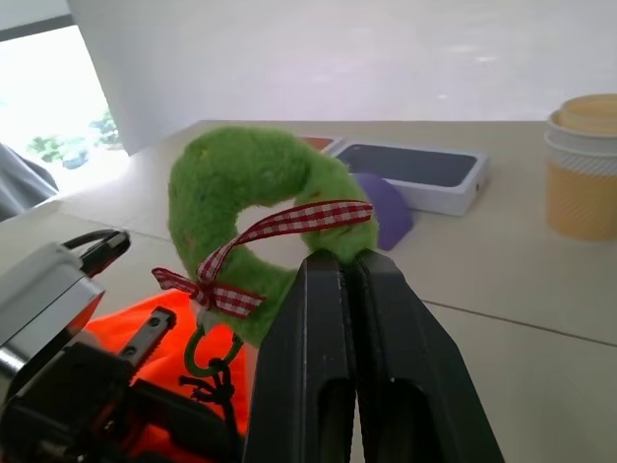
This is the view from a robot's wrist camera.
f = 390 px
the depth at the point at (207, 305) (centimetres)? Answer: roughly 10.7 cm
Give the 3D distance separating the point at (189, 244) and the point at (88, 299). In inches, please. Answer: roughly 2.3 in
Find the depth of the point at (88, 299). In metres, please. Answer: roughly 0.141 m
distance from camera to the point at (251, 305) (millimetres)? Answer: roughly 103 mm
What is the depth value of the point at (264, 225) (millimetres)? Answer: roughly 104 mm
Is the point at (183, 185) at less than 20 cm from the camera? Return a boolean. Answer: true
